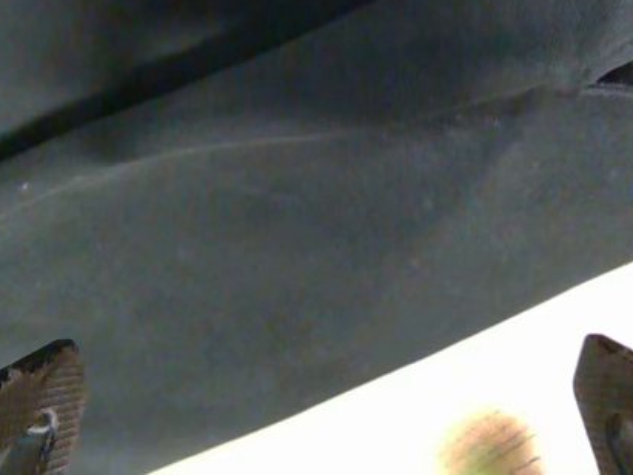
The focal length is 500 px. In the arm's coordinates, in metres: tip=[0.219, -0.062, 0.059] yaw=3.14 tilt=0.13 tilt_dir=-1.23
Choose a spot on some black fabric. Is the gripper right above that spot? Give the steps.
Black fabric: pixel (273, 230)
Where the gripper would land: (335, 234)
Gap right in the image ≈ -0.020 m
Gap up in the image ≈ 0.001 m
Image right, in the arm's axes = (cos(yaw), sin(yaw)) = (cos(3.14), sin(3.14)) = (-1.000, 0.002)
Image up, in the arm's axes = (-sin(yaw), cos(yaw)) = (-0.002, -1.000)
Move = gap right · image right + gap up · image up = -0.020 · (-1.000, 0.002) + 0.001 · (-0.002, -1.000) = (0.020, -0.001) m
Goal = tip + move = (0.219, -0.062) + (0.020, -0.001) = (0.239, -0.063) m
Distance to move = √(0.020² + (-0.001)²) = 0.02002 m
Lined up (within 0.02 m)? 0.02002 ≥ 0.02, so no
